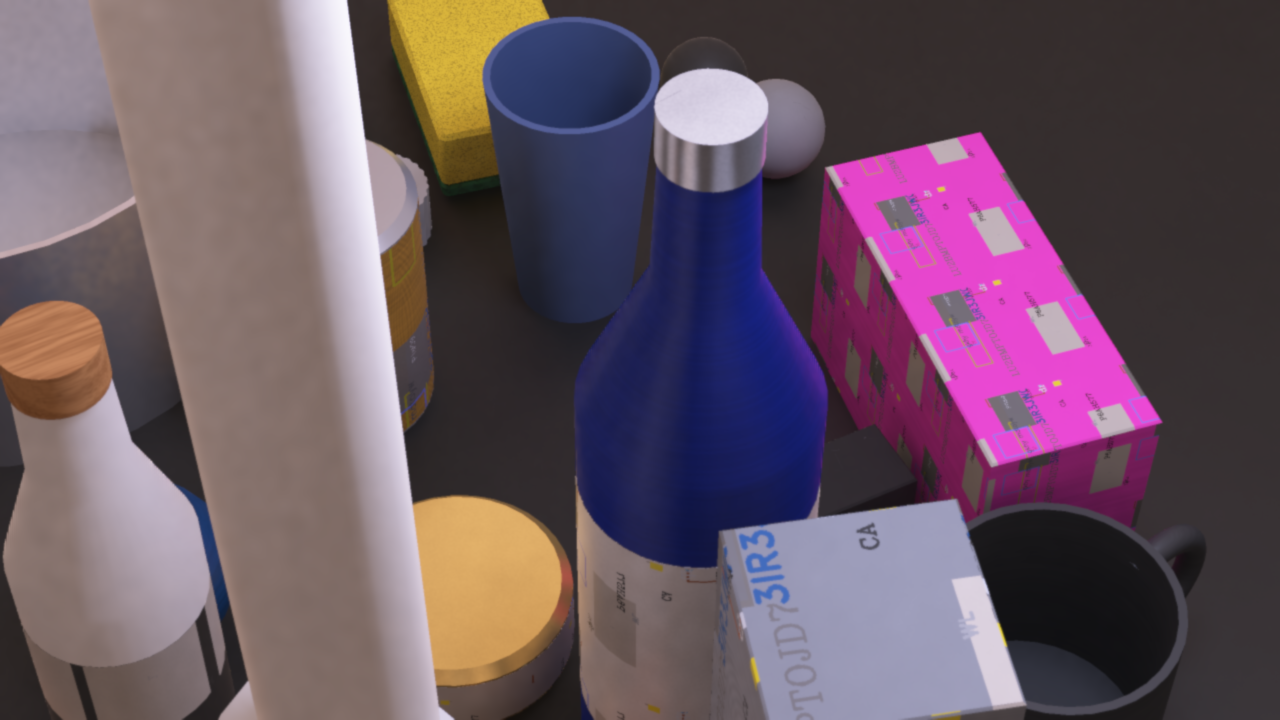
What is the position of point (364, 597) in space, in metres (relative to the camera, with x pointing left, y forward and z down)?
(0.066, 0.577, 0.057)

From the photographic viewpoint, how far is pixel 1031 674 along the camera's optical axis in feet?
2.85

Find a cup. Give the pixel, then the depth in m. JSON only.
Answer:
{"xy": [572, 171], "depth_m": 0.915}

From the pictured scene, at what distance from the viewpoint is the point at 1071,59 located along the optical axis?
3.619 feet

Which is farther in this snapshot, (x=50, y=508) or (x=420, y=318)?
(x=420, y=318)

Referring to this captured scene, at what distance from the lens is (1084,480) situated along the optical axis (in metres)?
0.84

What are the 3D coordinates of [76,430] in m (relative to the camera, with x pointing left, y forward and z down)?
(0.160, 0.678, 0.020)

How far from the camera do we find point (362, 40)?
1.11 meters

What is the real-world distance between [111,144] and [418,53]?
0.14m

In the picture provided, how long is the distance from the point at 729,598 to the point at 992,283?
254 millimetres

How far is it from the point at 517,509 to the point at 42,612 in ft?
0.69

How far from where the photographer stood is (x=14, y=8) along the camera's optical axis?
1012 mm

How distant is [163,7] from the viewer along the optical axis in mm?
433

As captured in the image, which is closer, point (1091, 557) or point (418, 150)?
point (1091, 557)

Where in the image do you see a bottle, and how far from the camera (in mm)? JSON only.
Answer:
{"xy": [688, 413], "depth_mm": 681}

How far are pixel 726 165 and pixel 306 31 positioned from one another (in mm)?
198

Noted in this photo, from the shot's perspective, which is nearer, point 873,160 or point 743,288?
point 743,288

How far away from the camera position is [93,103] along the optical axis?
1.05 meters

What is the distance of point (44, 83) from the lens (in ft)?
3.42
